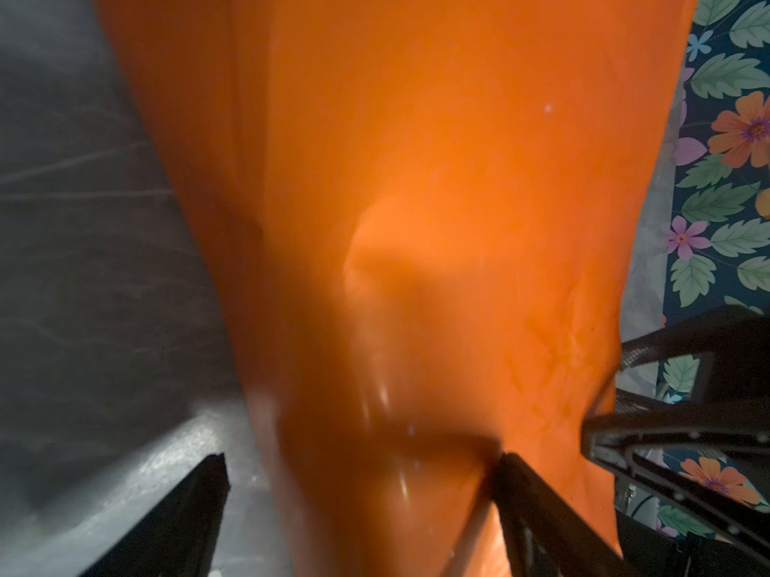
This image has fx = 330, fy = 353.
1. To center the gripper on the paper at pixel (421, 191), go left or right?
right
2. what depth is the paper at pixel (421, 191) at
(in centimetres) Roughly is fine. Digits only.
6
